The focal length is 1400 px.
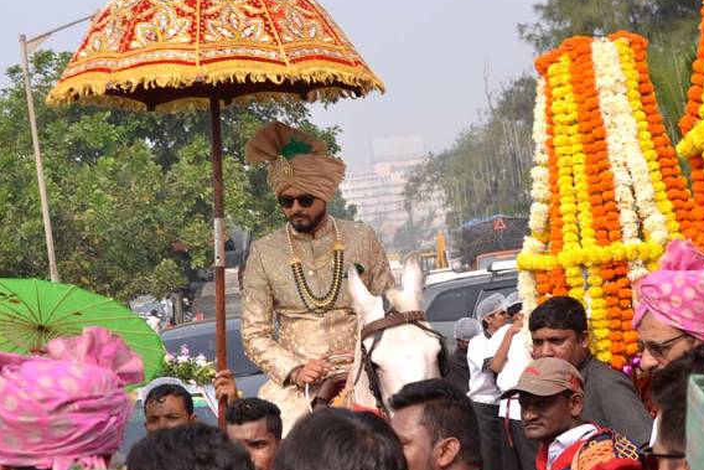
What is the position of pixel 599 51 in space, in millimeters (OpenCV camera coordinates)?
(1591, -1181, 8935)

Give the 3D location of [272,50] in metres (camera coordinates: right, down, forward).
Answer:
(-0.41, -0.96, 7.27)

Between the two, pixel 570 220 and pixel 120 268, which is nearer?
pixel 570 220

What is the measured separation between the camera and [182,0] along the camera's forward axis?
7407 millimetres

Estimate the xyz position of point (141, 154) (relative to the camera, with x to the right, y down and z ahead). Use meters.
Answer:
(-6.31, -2.42, 42.30)

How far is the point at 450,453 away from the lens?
4.07 meters

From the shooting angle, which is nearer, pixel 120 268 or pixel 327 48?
pixel 327 48

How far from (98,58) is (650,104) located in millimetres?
3709

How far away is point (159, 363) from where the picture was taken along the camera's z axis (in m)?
6.00

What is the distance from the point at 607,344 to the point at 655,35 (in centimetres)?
2650

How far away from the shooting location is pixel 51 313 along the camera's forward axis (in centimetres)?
595

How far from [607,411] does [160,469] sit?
3.39m

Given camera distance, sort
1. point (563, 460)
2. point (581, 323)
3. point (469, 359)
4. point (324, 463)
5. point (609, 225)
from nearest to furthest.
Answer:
point (324, 463) < point (563, 460) < point (581, 323) < point (609, 225) < point (469, 359)

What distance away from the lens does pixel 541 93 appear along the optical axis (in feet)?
30.7

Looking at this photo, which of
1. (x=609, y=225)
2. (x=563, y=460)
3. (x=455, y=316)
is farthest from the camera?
(x=455, y=316)

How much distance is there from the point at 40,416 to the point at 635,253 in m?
5.50

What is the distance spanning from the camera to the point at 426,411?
4.15 meters

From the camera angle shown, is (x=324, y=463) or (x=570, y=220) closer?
(x=324, y=463)

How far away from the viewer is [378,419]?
364 cm

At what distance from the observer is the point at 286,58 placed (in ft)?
23.6

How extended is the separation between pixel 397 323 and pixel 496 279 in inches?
490

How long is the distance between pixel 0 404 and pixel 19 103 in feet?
153

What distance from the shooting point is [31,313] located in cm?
597
